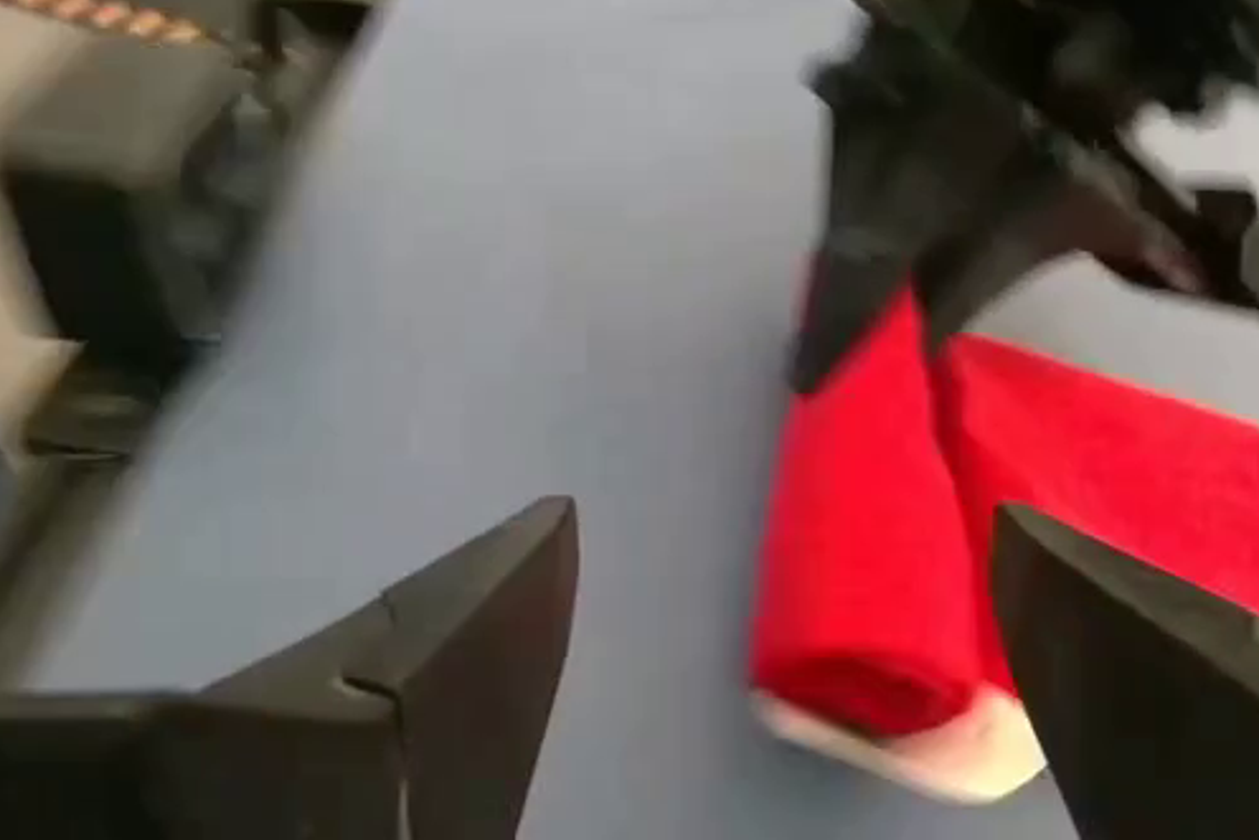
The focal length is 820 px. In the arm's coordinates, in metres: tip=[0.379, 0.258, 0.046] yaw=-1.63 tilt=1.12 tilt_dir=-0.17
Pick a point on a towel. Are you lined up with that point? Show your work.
Towel: at (925, 437)
Going straight down, the gripper lands at: (685, 715)
Gap right in the picture: about 0.047 m
Gap up in the picture: about 0.055 m
Picture right, in the arm's axes = (cos(yaw), sin(yaw)) = (cos(-1.63), sin(-1.63)) = (-0.059, -0.998)
Picture up, in the arm's axes = (-sin(yaw), cos(yaw)) = (0.998, -0.059)
Move = gap right * picture right + gap up * picture up = 0.047 * (-0.059, -0.998) + 0.055 * (0.998, -0.059) = (0.052, -0.050) m
Goal = tip + move = (0.379, 0.258) + (0.052, -0.050) = (0.431, 0.208) m
Distance to move = sqrt(0.052^2 + (-0.050)^2) = 0.072 m
Lined up (within 0.02 m)? 0.072 >= 0.02, so no
